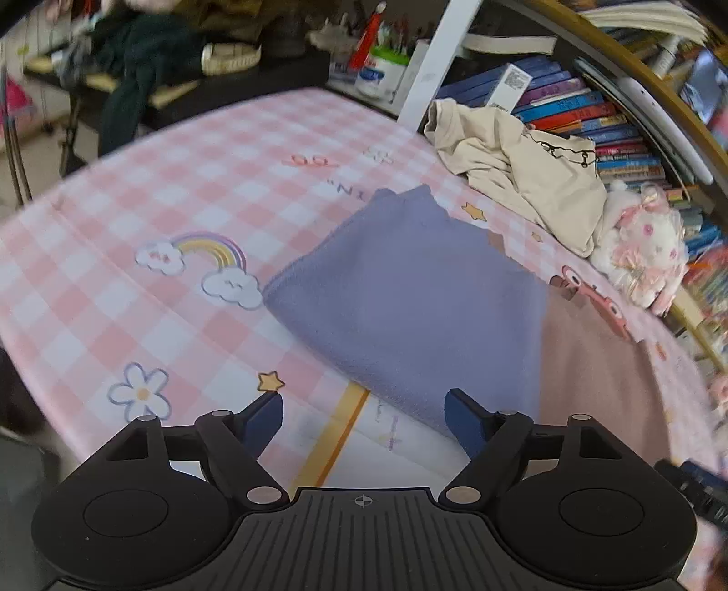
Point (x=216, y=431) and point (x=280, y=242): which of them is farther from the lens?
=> point (x=280, y=242)
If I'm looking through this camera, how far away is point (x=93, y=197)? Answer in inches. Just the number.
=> 8.5
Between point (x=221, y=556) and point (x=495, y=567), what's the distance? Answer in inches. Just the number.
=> 1.7
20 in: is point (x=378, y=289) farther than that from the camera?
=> No.
